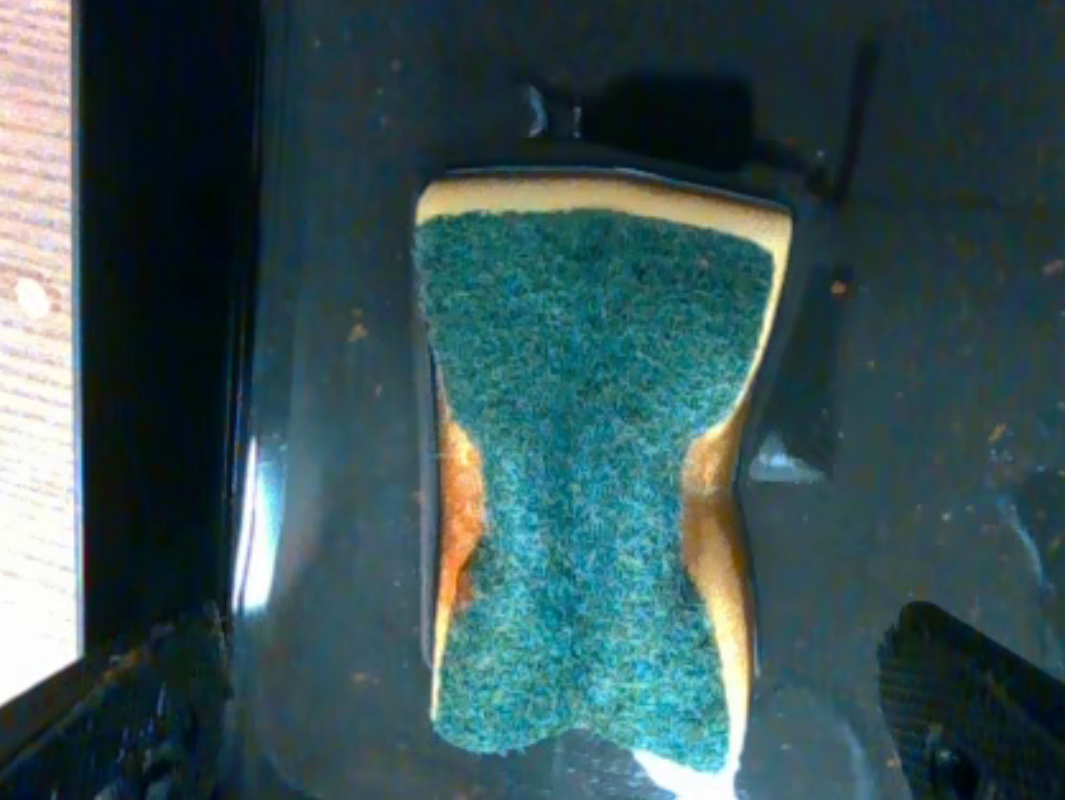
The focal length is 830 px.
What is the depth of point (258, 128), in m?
0.141
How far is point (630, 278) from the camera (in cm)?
11.1
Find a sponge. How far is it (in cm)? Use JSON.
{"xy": [594, 276], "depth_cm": 11.1}
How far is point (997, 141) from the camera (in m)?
0.130
